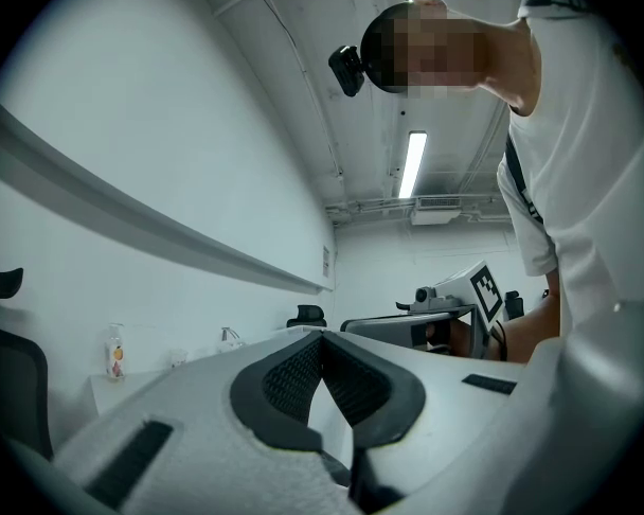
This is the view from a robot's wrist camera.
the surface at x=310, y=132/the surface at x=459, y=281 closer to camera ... the surface at x=459, y=281
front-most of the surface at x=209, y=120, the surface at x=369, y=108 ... the surface at x=209, y=120
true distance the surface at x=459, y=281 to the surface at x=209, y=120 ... 1.3 m
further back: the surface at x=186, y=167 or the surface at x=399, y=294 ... the surface at x=399, y=294
